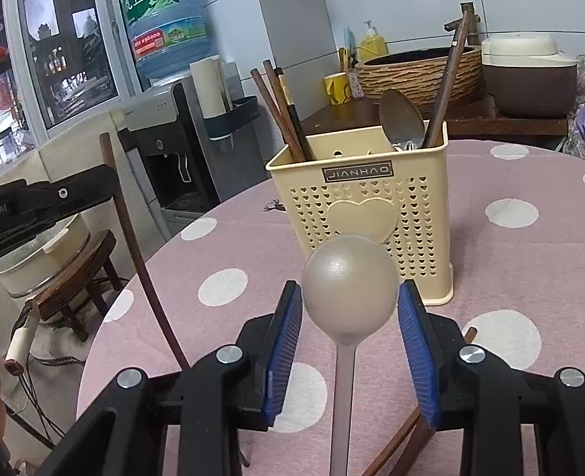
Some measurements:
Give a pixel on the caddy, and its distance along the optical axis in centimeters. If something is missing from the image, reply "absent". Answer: [366, 210], 26.2 centimetres
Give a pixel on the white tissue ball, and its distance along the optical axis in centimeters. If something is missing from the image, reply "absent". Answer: absent
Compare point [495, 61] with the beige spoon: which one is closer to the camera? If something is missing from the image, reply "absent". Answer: beige spoon
